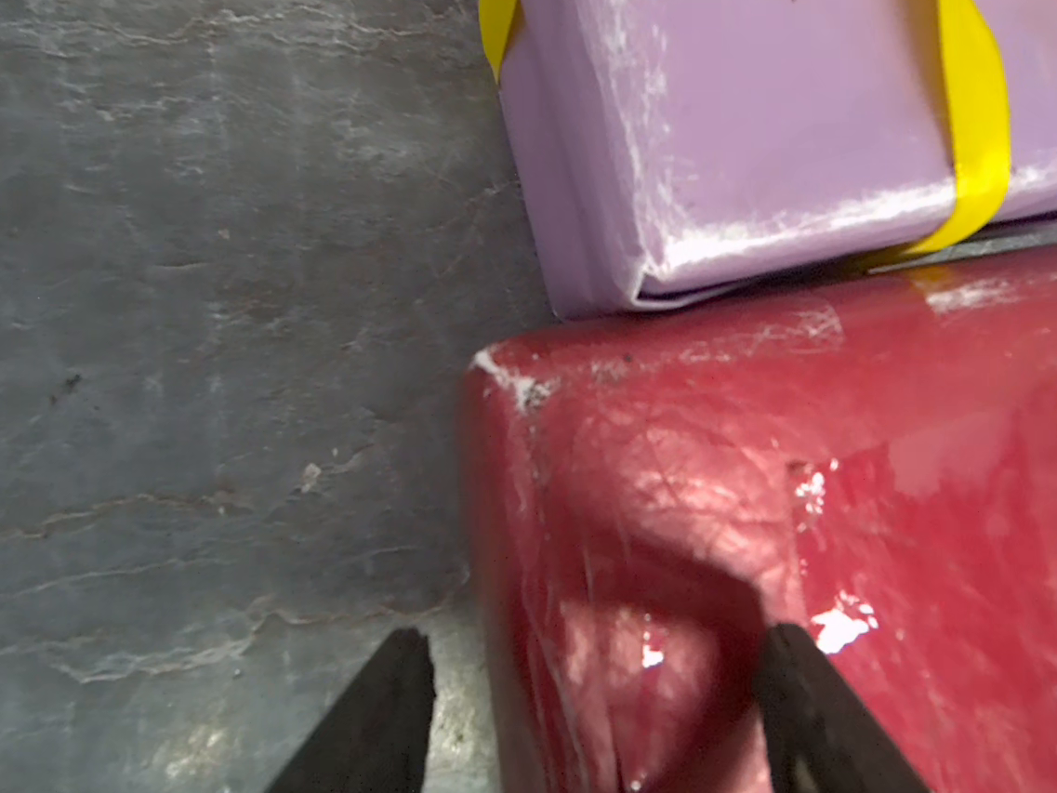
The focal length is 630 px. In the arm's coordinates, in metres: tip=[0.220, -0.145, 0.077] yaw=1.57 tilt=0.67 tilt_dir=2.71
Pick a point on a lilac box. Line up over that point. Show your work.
Lilac box: pixel (724, 92)
Where the gripper would land: (580, 664)
Offset right in the picture ≈ 0.019 m
Offset up in the picture ≈ 0.081 m
Picture right, in the arm's axes = (cos(yaw), sin(yaw)) = (cos(1.57), sin(1.57)) = (0.001, 1.000)
Picture up, in the arm's axes = (-sin(yaw), cos(yaw)) = (-1.000, 0.001)
Move = offset right × picture right + offset up × picture up = 0.019 × (0.001, 1.000) + 0.081 × (-1.000, 0.001) = (-0.081, 0.019) m
Target = tip + move = (0.220, -0.145) + (-0.081, 0.019) = (0.139, -0.126) m
Distance to move = √((-0.081)² + 0.019²) = 0.083 m
Lined up before moving (within 0.02 m)? 0.083 ≥ 0.02, so no
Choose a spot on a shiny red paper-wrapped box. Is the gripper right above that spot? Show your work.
Shiny red paper-wrapped box: pixel (891, 460)
Where the gripper would land: (580, 664)
Offset right in the picture ≈ 0.048 m
Offset up in the picture ≈ 0.028 m
Picture right, in the arm's axes = (cos(yaw), sin(yaw)) = (cos(1.57), sin(1.57)) = (0.001, 1.000)
Picture up, in the arm's axes = (-sin(yaw), cos(yaw)) = (-1.000, 0.001)
Move = offset right × picture right + offset up × picture up = 0.048 × (0.001, 1.000) + 0.028 × (-1.000, 0.001) = (-0.028, 0.048) m
Target = tip + move = (0.220, -0.145) + (-0.028, 0.048) = (0.192, -0.097) m
Distance to move = √((-0.028)² + 0.048²) = 0.056 m
Lined up (within 0.02 m)? 0.056 ≥ 0.02, so no
